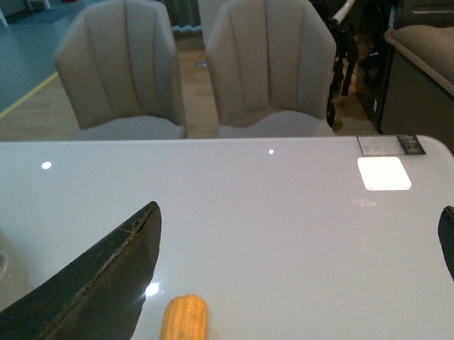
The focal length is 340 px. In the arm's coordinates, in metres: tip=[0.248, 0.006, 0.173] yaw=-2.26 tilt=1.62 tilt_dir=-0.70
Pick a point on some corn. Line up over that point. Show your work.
Corn: pixel (185, 314)
Going straight down, the gripper lands: below the image
Gap right in the image ≈ -0.113 m
Gap up in the image ≈ 0.165 m
Image right, in the arm's axes = (cos(yaw), sin(yaw)) = (cos(-2.26), sin(-2.26)) = (-0.636, -0.772)
Image up, in the arm's axes = (-sin(yaw), cos(yaw)) = (0.772, -0.636)
Move = gap right × image right + gap up × image up = -0.113 × (-0.636, -0.772) + 0.165 × (0.772, -0.636) = (0.199, -0.018) m
New position = tip + move = (0.248, 0.006) + (0.199, -0.018) = (0.447, -0.012) m
Length of the move = √(0.199² + (-0.018)²) = 0.200 m
Lined up already (within 0.02 m)? 0.200 ≥ 0.02, so no
